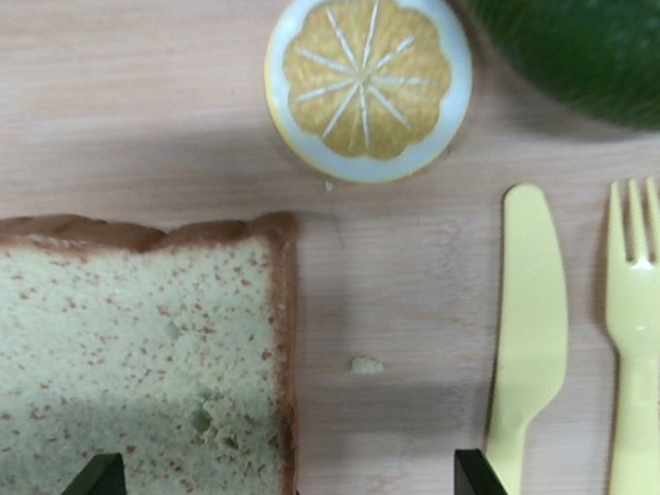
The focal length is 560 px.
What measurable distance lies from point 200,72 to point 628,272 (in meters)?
0.140

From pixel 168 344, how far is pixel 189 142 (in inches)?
2.42

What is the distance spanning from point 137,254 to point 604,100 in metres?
0.126

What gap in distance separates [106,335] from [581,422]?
159 millimetres

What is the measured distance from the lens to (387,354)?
18.5cm

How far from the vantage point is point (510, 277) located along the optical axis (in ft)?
0.572

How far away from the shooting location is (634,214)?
0.165 meters

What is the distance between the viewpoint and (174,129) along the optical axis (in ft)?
0.549

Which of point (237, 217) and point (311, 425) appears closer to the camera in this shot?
point (237, 217)

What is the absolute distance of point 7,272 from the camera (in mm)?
164

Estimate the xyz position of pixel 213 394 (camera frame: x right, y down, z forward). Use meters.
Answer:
(-0.036, 0.046, 0.173)

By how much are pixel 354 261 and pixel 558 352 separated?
7.3 cm

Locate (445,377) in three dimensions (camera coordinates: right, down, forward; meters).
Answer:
(0.039, 0.044, 0.187)

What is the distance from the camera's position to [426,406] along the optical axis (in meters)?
0.190

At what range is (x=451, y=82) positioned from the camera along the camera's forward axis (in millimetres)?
157

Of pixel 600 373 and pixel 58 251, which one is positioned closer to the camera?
pixel 58 251

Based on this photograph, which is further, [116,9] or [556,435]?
[556,435]

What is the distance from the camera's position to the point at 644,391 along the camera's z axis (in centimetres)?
18.2

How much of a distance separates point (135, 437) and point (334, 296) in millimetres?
79

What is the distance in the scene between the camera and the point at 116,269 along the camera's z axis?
0.533 feet

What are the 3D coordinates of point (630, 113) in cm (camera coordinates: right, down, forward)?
(6.4, -2.9, 12.0)
